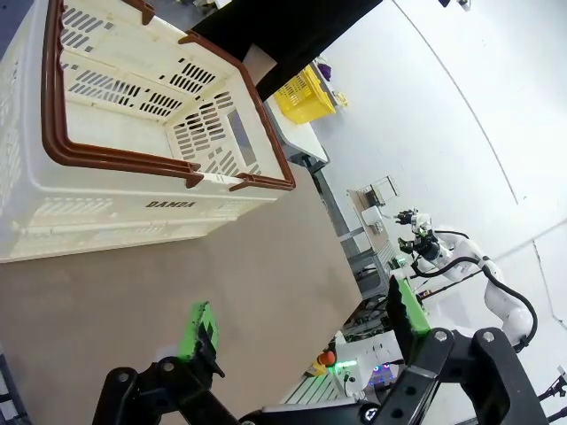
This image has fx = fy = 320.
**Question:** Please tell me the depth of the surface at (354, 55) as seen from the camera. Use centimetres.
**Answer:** 445.9 centimetres

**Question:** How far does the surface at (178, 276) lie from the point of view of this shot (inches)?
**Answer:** 18.8 inches

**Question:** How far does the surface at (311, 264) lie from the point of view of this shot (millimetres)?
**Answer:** 945 millimetres

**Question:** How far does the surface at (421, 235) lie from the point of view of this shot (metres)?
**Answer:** 1.217 metres

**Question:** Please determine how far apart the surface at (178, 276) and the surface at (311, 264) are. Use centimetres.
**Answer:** 53.0 centimetres

